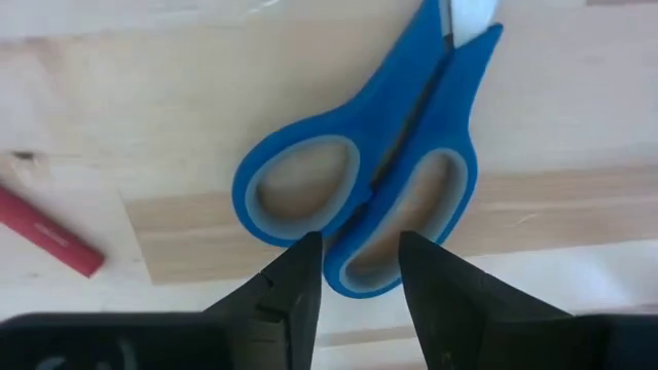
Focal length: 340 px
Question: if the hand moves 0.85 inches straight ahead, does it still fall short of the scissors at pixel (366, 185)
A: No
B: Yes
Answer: A: No

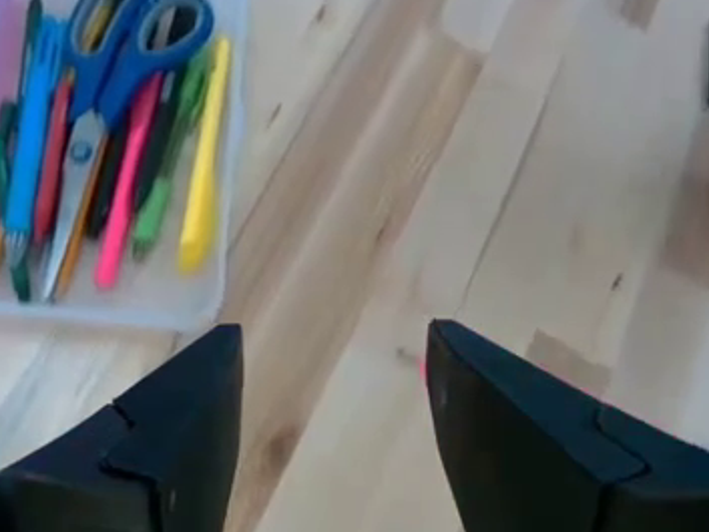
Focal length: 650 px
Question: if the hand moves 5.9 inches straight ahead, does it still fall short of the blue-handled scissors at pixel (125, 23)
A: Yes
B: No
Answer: A: Yes

